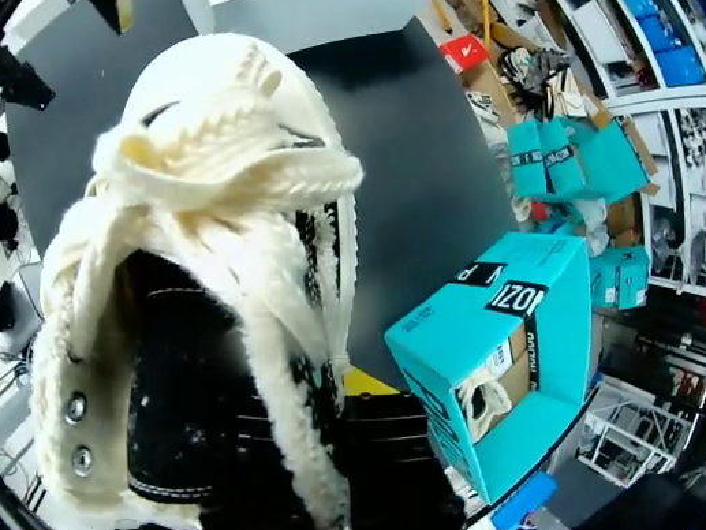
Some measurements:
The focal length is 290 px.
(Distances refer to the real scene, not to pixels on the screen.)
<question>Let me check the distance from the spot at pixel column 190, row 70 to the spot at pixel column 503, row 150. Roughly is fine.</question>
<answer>Best guess: 149 cm.</answer>
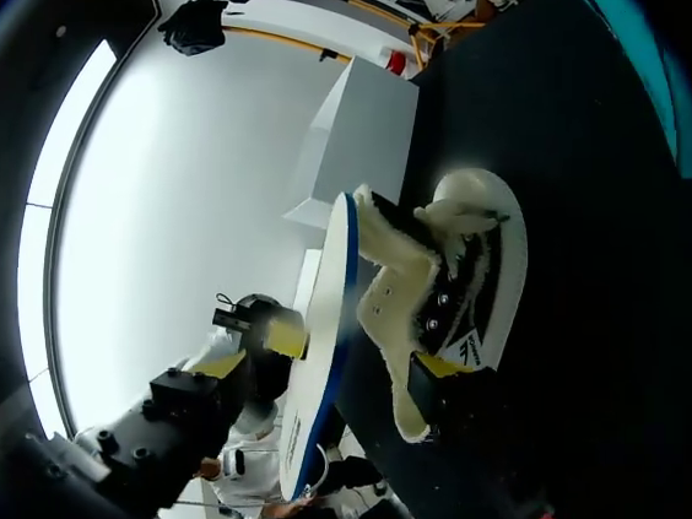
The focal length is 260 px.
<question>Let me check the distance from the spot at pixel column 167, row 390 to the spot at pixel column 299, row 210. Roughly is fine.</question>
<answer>Best guess: 44 cm.</answer>
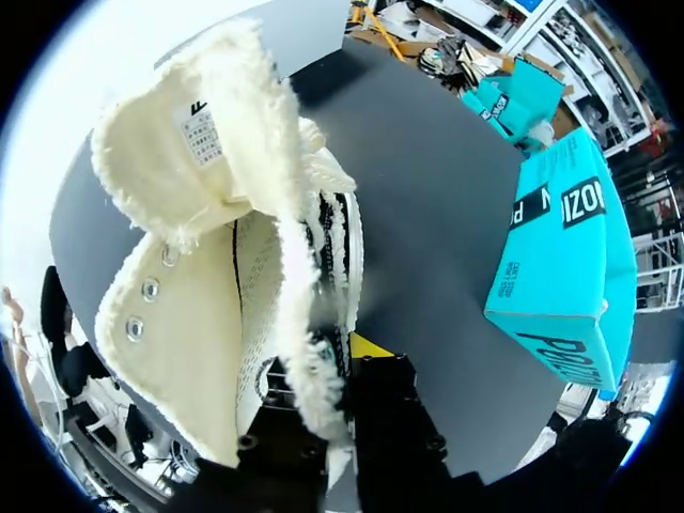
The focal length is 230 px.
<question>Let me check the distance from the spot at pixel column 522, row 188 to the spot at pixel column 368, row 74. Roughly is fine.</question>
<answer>Best guess: 30 cm.</answer>
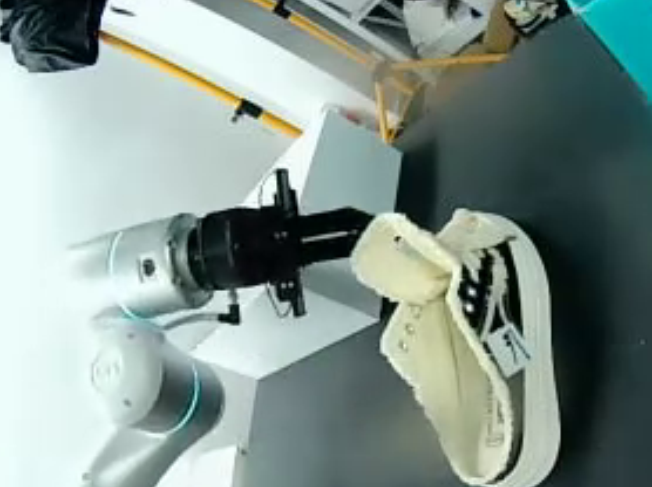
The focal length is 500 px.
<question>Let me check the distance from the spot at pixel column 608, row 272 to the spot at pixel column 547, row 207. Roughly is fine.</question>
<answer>Best guess: 11 cm.</answer>
